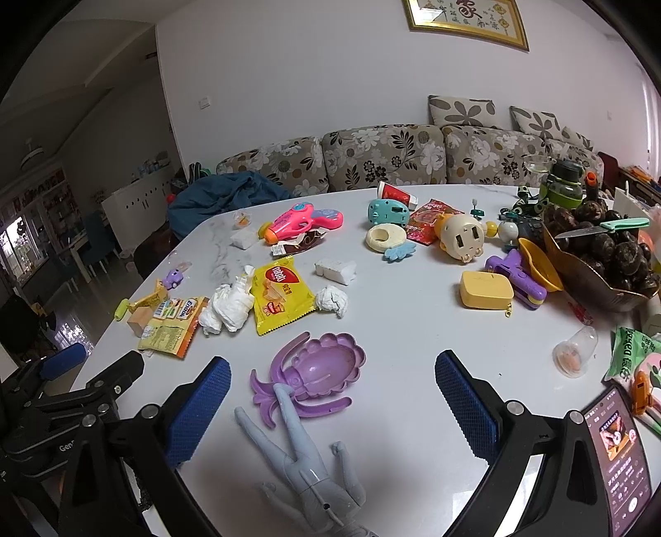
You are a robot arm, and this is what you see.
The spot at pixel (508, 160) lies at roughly 124 centimeters from the camera.
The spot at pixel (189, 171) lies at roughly 172 centimeters from the camera.
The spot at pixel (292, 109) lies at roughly 140 centimeters from the camera.
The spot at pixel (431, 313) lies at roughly 26 centimeters from the camera.
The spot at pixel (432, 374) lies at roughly 20 centimeters from the camera.
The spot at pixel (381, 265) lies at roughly 34 centimeters from the camera.
